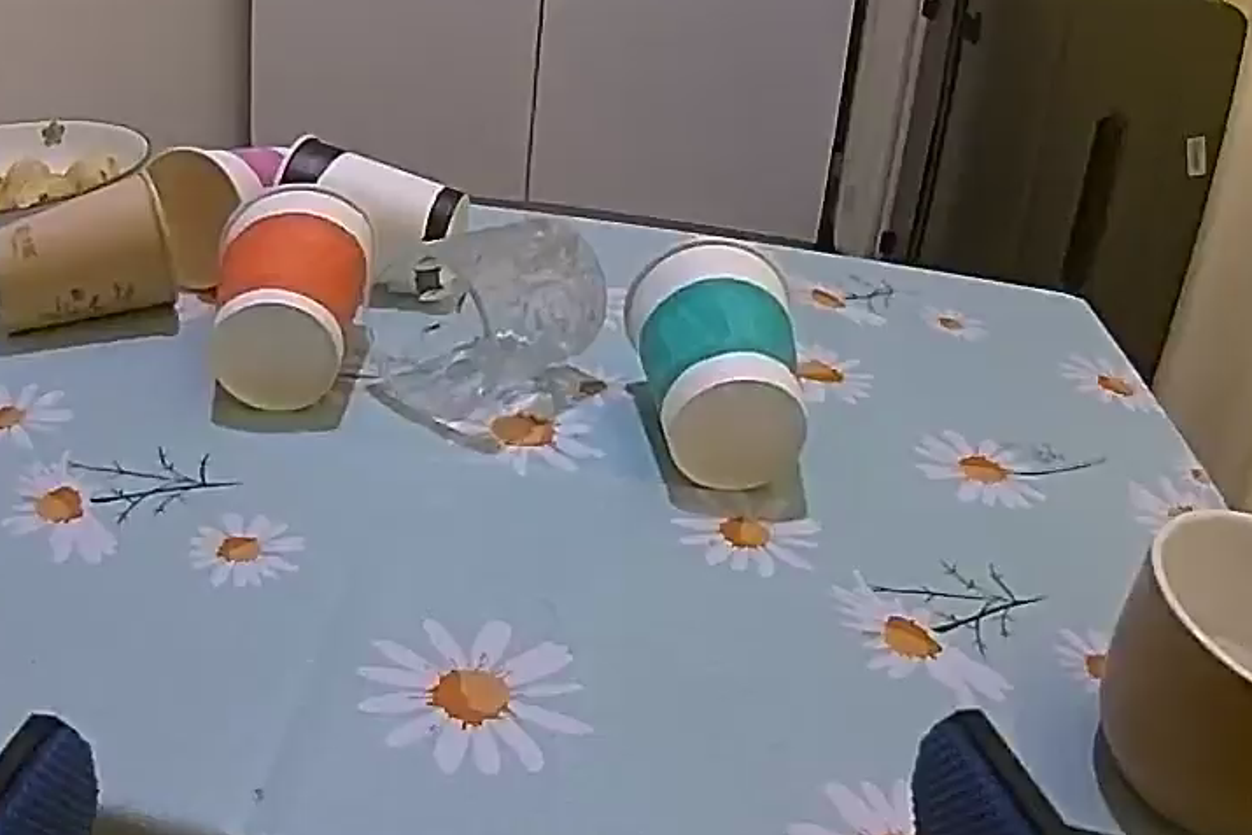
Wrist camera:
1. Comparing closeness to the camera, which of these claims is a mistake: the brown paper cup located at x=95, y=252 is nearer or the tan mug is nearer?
the brown paper cup is nearer
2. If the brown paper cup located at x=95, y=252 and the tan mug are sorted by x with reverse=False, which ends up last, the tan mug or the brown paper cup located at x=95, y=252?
the tan mug
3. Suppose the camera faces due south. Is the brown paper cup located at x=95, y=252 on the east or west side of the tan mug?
east
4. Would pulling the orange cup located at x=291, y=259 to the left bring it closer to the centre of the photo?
no
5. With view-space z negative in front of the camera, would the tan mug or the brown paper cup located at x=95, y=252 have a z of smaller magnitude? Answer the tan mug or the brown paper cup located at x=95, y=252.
the tan mug
